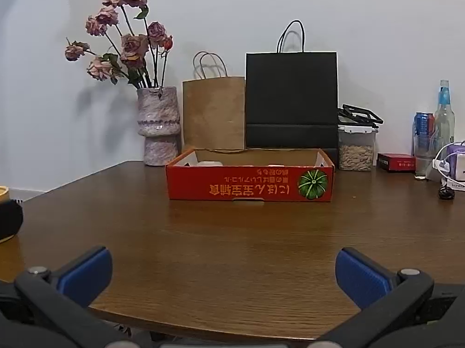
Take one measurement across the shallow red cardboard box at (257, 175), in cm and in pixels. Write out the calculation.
True size ≈ 32.1 cm
Opposite edges: (166, 175), (333, 175)
Apparent size = 333 − 166 = 167 px
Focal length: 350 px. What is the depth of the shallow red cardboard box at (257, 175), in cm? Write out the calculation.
Distance = focal length × true size / apparent size = 350 × 32.1 / 167 = 67.3 cm
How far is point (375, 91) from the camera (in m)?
0.932
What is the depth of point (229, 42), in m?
1.012
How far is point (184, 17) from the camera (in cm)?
103.0
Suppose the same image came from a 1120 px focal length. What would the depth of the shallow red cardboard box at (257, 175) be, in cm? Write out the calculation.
Distance = focal length × true size / apparent size = 1120 × 32.1 / 167 = 215.3 cm
